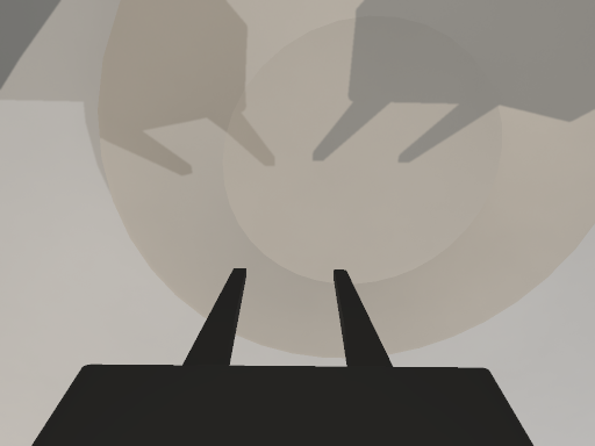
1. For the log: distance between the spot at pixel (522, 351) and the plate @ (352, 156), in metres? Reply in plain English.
0.219 m or so.
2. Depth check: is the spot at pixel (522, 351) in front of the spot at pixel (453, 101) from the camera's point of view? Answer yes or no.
no
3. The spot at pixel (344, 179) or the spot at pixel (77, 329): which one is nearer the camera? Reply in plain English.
I'd say the spot at pixel (344, 179).
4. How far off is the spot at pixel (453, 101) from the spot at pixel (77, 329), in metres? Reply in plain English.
I get 0.288 m.
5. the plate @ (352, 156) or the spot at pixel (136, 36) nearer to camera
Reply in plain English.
The spot at pixel (136, 36), it seems.
